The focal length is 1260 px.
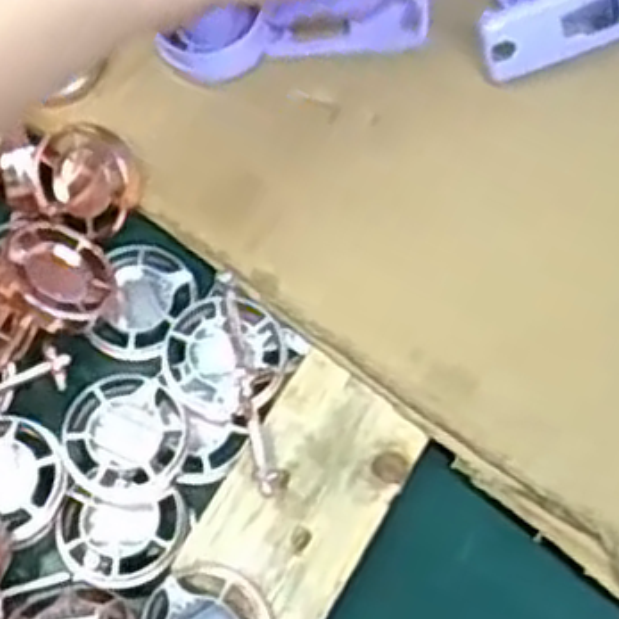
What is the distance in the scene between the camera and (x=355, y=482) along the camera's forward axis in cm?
38.2

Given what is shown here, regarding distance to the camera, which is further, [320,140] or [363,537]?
[320,140]

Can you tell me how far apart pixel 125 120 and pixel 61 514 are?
0.136 m

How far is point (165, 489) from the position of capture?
0.380 m

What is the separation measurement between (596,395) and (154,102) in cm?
17.7

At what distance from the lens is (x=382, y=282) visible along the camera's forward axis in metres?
0.398

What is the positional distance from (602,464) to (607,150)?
0.110m

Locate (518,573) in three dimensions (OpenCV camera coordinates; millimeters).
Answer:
(63, 79, 381)

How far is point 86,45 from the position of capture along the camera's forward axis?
1.115 feet

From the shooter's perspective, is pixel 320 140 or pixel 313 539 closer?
pixel 313 539

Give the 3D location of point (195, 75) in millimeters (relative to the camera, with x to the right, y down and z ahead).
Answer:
(-39, -80, 431)

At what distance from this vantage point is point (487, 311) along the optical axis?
39.1cm

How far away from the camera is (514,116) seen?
423mm

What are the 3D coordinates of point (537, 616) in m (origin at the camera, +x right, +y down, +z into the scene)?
(0.068, 0.091, 0.376)

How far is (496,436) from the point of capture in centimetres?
37.2

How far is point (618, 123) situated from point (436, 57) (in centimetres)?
6.5

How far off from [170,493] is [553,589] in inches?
4.67

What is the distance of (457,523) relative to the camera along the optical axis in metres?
0.386

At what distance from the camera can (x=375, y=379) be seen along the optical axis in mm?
386

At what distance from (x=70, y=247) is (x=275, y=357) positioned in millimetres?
76

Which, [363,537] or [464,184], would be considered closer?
[363,537]
